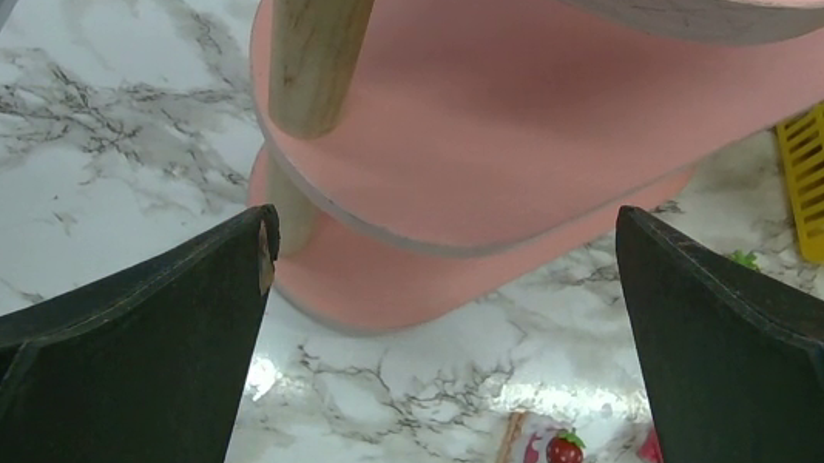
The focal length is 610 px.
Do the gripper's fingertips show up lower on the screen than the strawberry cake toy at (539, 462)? no
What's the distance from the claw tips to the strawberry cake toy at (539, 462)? around 271 millimeters
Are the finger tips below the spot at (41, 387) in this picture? no
